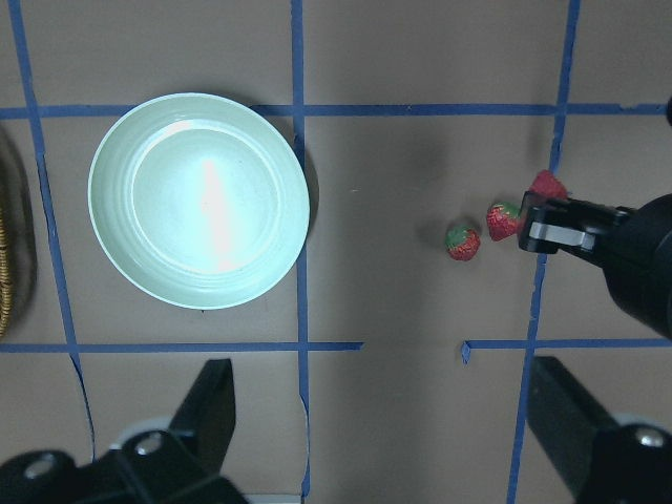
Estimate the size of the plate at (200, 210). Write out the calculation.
Actual span ~ 19.5 cm
Edges: (88, 201), (308, 201)
Span in pixels = 308 - 88 = 220 px
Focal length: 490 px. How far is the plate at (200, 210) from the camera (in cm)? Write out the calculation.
Distance from the camera = focal length * actual span / span in pixels = 490 * 19.5 / 220 = 43.4 cm
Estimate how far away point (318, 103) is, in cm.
44.1
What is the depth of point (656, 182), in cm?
46.7
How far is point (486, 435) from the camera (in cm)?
54.7
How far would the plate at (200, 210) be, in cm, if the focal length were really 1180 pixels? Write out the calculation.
Distance from the camera = focal length * actual span / span in pixels = 1180 * 19.5 / 220 = 104.6 cm
